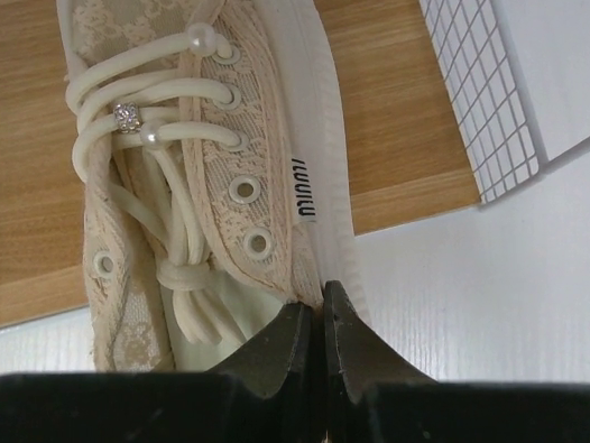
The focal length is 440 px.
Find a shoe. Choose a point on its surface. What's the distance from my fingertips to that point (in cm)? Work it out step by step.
Where the fingertips would meet: at (319, 294), depth ≈ 14.9 cm
Shoe: at (204, 97), depth ≈ 12.6 cm
Ahead = object depth − fingertip depth = 12.6 − 14.9 = -2.3 cm
Right of the fingertips ≈ -3.3 cm
Down from the fingertips ≈ -6.0 cm
Distance = √(ahead² + right² + down²) = √((-2.3)² + (-3.3)² + (-6.0)²) = 7.2 cm
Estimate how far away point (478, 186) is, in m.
0.227
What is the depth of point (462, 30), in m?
0.213
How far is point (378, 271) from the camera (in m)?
0.230
